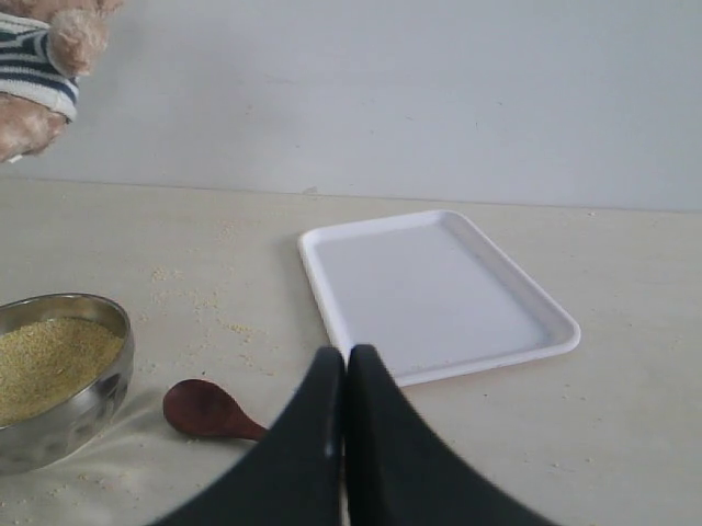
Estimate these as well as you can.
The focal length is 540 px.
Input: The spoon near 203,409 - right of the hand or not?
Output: Nope
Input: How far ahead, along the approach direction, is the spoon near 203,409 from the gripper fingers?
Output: 0.211 m
